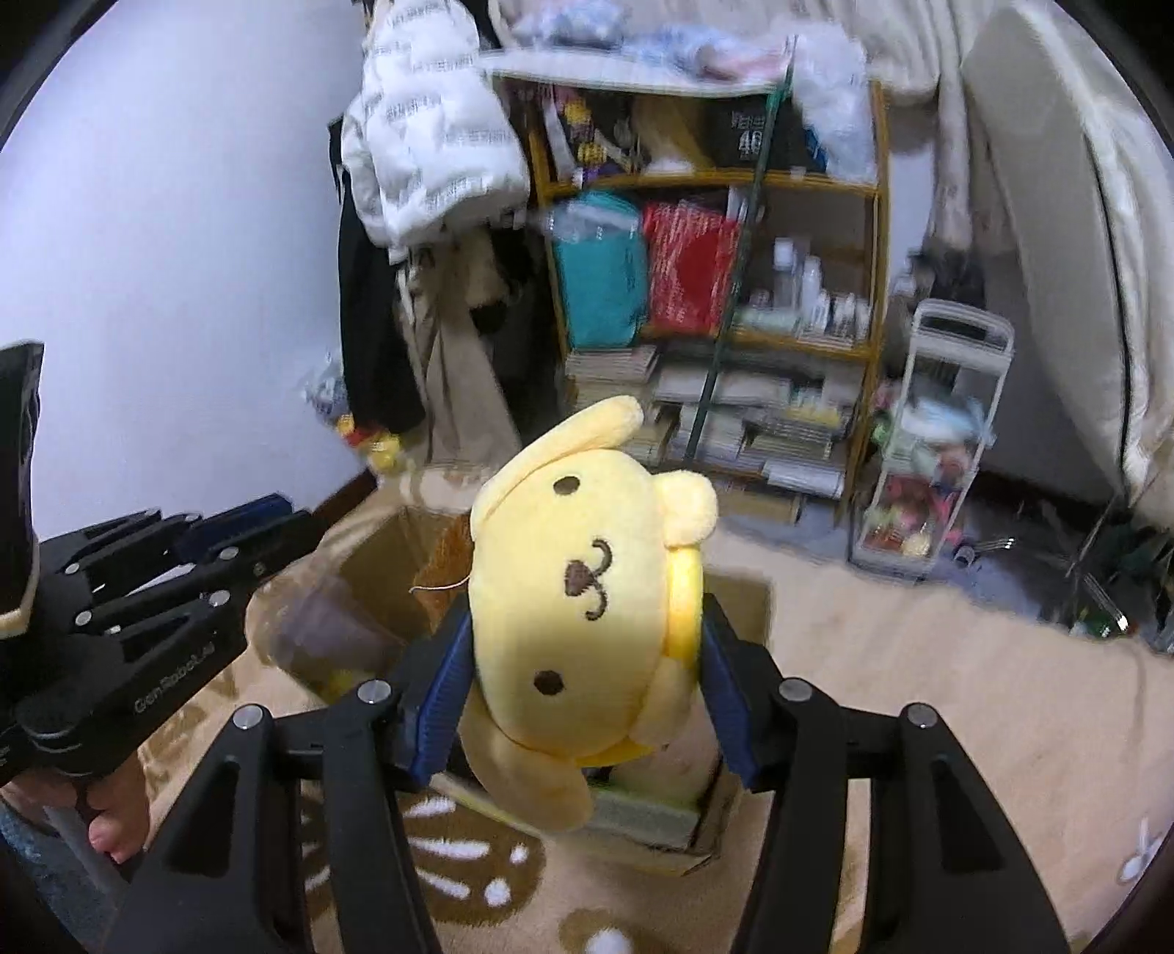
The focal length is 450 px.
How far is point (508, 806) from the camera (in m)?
0.090
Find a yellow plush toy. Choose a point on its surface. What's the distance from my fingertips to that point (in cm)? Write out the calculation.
Where the fingertips would meet: at (588, 612), depth: about 12.9 cm
Yellow plush toy: at (585, 581), depth: about 9.9 cm
Forward = object depth - fingertip depth = 9.9 - 12.9 = -3.0 cm
Right of the fingertips: about -0.1 cm
Down from the fingertips: about -1.6 cm
Total distance = sqrt(forward^2 + right^2 + down^2) = sqrt((-3.0)^2 + (-0.1)^2 + (-1.6)^2) = 3.4 cm
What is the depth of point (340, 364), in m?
1.021
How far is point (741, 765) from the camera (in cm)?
6.7
